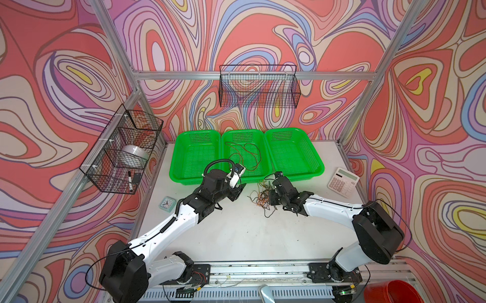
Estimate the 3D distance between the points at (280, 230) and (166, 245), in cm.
54.4
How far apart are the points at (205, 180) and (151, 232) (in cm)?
20.5
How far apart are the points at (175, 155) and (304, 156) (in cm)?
76.4
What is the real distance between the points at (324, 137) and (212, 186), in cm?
99.1
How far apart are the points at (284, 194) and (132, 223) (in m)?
0.765
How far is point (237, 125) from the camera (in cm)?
119.1
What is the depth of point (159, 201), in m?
0.949
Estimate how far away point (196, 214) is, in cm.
53.8
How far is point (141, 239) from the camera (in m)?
0.439
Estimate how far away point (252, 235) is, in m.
0.849
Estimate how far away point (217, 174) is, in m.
0.609
